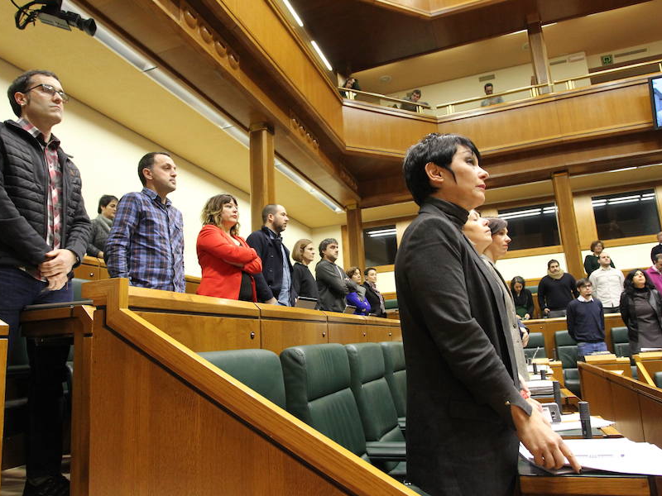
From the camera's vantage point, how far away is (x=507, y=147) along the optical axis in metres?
6.28

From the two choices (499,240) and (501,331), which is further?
(499,240)

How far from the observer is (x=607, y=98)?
6.04 meters

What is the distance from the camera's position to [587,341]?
413 cm

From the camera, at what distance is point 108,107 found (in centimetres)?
458

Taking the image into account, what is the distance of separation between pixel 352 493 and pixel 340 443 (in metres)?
0.55

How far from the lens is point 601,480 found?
2.29 ft

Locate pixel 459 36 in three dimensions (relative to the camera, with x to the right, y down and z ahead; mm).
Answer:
(1842, -3025, 7277)

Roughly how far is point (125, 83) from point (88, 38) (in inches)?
25.7

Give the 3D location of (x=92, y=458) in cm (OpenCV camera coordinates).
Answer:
(-38, 33, 81)

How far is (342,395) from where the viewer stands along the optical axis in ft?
4.22

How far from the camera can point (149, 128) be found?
502 cm

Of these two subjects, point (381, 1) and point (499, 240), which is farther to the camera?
point (381, 1)

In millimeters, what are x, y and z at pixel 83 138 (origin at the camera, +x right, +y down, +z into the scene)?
(-2168, -959, 4471)

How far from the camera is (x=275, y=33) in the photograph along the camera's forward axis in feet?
13.3

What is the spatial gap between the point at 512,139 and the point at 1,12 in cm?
530

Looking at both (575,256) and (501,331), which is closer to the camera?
(501,331)

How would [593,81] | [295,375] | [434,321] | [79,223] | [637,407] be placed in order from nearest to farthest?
[434,321]
[295,375]
[79,223]
[637,407]
[593,81]

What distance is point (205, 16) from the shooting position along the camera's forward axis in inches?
131

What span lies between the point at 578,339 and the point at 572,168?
291cm

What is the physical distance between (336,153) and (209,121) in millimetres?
1525

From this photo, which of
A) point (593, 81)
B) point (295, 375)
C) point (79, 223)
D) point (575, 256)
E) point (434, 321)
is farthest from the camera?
point (593, 81)

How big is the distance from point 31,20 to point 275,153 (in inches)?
110
